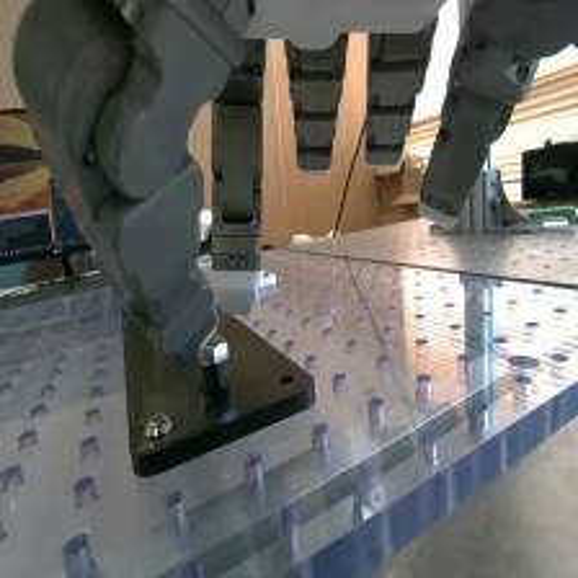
Q: Okay, the flat black plate near column 254, row 411 versus the spot at pixel column 344, row 285: which one's closer to the camera?
A: the flat black plate near column 254, row 411
Q: The shiny hexagonal metal nut near column 215, row 349 to the flat black plate near column 254, row 411, how far in cm? Round it.
A: 3 cm
Q: I need the actual distance from the spot at pixel column 220, row 481 to the spot at pixel column 344, row 285, not the on-screen one. (in cm) Round it.
A: 21 cm
Q: The short black post near column 215, row 383 is how far from the camera in cm? Round it.
A: 14 cm
Q: whats closer to the camera the spot at pixel column 114, row 352 or the shiny hexagonal metal nut near column 215, row 349
A: the shiny hexagonal metal nut near column 215, row 349
